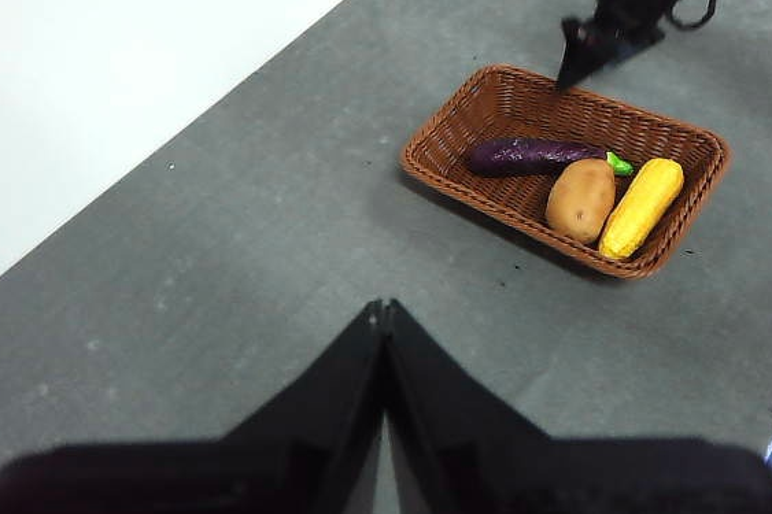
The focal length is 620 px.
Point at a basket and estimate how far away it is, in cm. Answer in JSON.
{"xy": [517, 110], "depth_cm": 74.7}
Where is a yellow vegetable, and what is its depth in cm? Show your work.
Position in the image: (641, 209)
Opposite edges: (623, 198), (658, 222)
Size in pixels = sqrt((658 - 623)^2 + (222 - 198)^2) = 42 px
True size: about 3.8 cm
Depth = focal length * true size / size in pixels = 620 * 3.8 / 42 = 56.1 cm
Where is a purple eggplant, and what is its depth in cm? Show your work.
Position in the image: (531, 152)
Opposite edges: (468, 157), (616, 155)
Size in pixels = sqrt((616 - 468)^2 + (157 - 155)^2) = 148 px
True size: about 15.4 cm
Depth = focal length * true size / size in pixels = 620 * 15.4 / 148 = 64.5 cm
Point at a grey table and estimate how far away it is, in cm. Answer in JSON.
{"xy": [251, 236], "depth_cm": 74.2}
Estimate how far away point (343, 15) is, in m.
1.004
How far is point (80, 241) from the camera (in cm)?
79.6
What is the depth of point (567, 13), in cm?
88.5
